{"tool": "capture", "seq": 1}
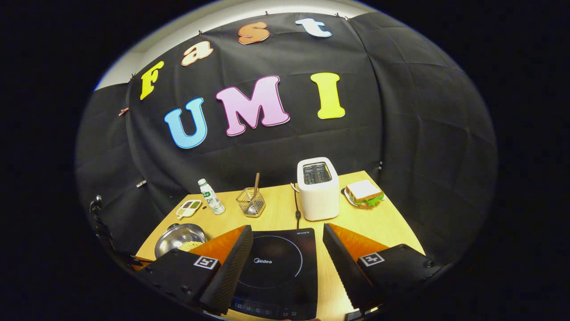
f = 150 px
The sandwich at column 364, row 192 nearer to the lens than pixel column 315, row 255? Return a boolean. false
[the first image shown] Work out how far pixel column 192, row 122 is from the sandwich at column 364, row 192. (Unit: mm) about 965 mm
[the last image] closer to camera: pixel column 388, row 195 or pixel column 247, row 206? pixel column 247, row 206
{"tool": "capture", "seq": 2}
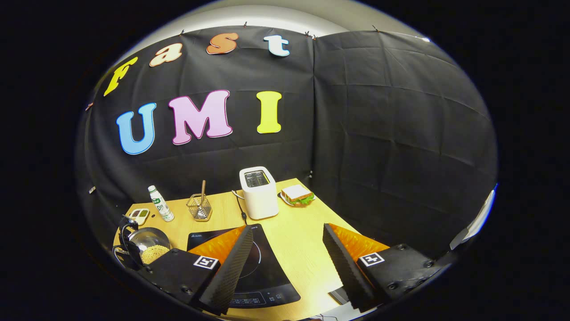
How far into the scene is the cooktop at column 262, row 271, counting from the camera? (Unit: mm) about 250 mm
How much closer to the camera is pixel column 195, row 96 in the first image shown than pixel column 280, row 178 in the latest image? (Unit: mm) 383 mm
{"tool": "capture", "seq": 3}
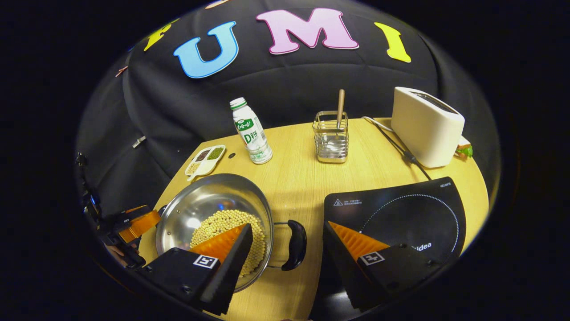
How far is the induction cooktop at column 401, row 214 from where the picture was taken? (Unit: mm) about 139 mm
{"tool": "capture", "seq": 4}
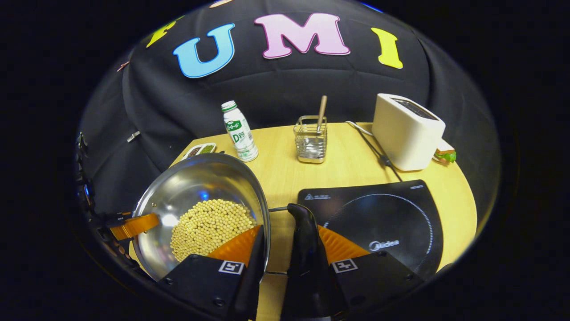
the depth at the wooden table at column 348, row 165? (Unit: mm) about 340 mm
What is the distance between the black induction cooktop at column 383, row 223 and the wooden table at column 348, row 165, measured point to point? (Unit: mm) about 205 mm
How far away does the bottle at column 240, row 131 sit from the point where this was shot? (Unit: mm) about 353 mm
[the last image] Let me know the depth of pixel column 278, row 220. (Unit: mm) about 251 mm
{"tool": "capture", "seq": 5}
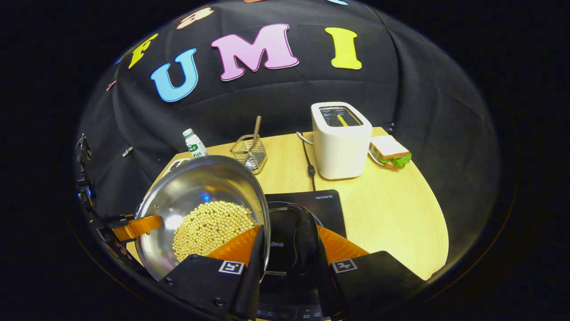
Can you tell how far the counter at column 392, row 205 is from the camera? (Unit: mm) about 251 mm
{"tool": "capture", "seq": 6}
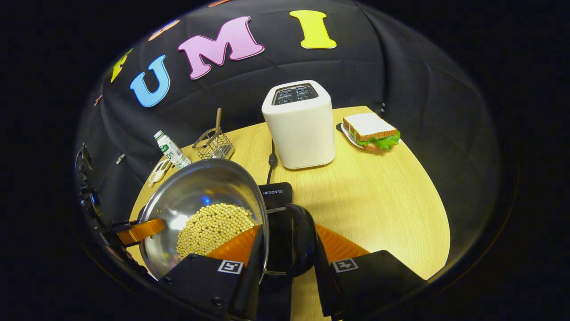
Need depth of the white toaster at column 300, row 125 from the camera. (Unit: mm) about 216 mm
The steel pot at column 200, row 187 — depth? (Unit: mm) about 219 mm
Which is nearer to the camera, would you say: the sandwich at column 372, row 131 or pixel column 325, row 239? pixel column 325, row 239
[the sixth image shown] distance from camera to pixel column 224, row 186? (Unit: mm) about 209 mm
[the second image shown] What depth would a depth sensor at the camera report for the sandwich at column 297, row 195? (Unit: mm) about 581 mm
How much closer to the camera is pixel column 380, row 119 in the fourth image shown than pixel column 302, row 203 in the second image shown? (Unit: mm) 228 mm
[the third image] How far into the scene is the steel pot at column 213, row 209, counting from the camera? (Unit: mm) about 258 mm
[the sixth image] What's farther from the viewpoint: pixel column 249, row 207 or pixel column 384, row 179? pixel column 384, row 179
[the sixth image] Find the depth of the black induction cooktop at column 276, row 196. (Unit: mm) about 217 mm
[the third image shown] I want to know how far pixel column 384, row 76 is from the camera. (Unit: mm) about 389 mm
